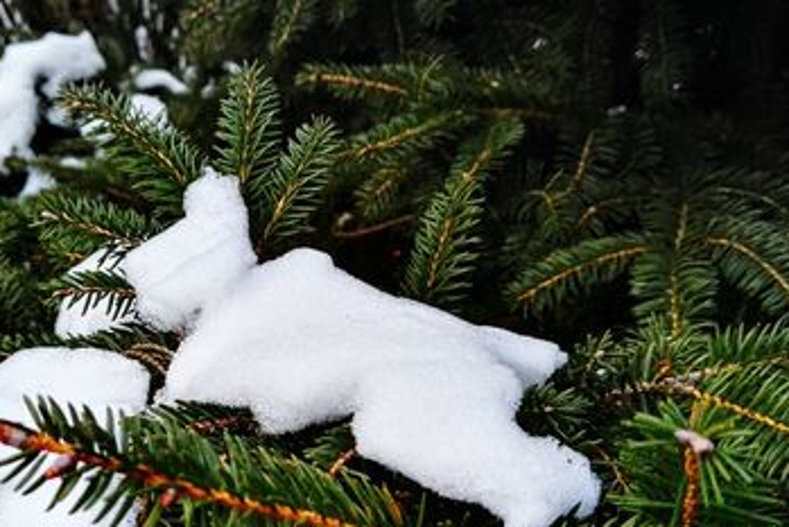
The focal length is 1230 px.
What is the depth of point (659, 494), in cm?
49.8
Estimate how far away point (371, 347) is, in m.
0.555
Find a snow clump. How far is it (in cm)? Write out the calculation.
Position in the image: (353, 363)
Edge pixels: (136, 249), (597, 494)
Span in the image = sqrt((597 - 136)^2 + (494 - 249)^2) = 522 px
True span: about 23.6 cm
Distance from the camera = focal length * true span / span in the image = 1230 * 23.6 / 522 = 55.6 cm
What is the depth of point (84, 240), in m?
0.709
